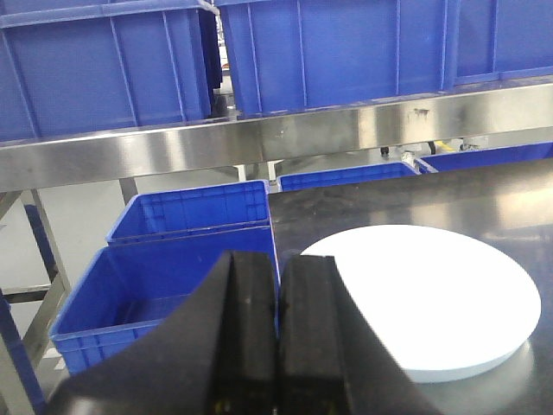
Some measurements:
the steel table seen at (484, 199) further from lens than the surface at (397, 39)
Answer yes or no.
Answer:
No.
